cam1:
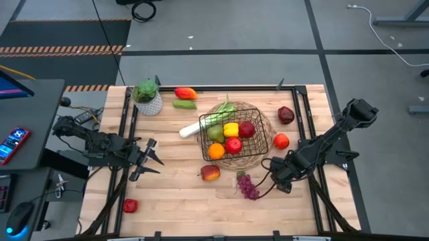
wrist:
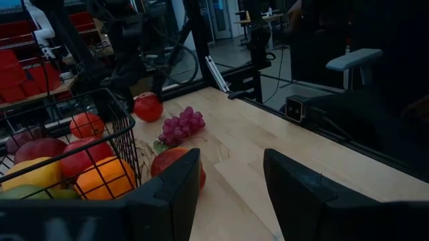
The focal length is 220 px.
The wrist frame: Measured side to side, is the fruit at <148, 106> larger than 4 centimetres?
Yes.
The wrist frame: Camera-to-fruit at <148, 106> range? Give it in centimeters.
59.4 centimetres.
